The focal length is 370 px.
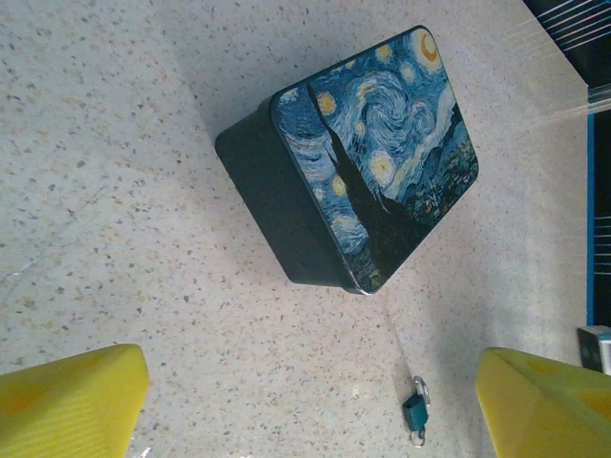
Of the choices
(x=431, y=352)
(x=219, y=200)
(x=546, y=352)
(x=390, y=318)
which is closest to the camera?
(x=219, y=200)

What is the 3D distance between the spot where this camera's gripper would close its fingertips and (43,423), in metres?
0.055

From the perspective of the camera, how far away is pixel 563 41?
0.657 meters

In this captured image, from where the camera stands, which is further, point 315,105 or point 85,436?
point 315,105

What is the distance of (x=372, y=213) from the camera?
0.226 m

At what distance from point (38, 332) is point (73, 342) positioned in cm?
1.6

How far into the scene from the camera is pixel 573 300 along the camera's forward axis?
2.033 feet

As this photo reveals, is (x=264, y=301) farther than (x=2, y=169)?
Yes

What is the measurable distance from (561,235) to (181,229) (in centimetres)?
62.8

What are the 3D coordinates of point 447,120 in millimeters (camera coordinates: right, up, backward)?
(108, 82, -283)

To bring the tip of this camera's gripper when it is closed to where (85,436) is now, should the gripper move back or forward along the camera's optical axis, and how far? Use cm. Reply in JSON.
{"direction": "back", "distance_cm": 2.3}

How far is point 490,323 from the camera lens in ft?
1.476

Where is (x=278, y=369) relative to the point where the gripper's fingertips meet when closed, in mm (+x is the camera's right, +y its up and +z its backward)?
(-21, -68, -174)

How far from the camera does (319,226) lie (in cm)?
20.9

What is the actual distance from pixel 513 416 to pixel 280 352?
0.681 feet

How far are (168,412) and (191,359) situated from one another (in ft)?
0.106

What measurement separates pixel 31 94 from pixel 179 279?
0.125 metres

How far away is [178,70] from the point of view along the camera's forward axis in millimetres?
237

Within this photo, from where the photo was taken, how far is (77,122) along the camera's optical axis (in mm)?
201

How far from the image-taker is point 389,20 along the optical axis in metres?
0.371

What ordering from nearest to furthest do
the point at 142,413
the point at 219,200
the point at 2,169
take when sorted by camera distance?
1. the point at 2,169
2. the point at 142,413
3. the point at 219,200

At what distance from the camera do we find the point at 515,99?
1.754 ft

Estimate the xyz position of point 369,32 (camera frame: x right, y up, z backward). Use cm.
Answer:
(6.1, 18.6, -35.0)

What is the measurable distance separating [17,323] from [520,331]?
545mm

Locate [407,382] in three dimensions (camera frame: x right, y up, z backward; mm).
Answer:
(97, -146, -351)

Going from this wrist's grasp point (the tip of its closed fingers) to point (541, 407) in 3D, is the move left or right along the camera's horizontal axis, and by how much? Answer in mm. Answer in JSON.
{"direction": "right", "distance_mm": 43}

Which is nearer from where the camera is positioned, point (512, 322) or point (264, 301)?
point (264, 301)
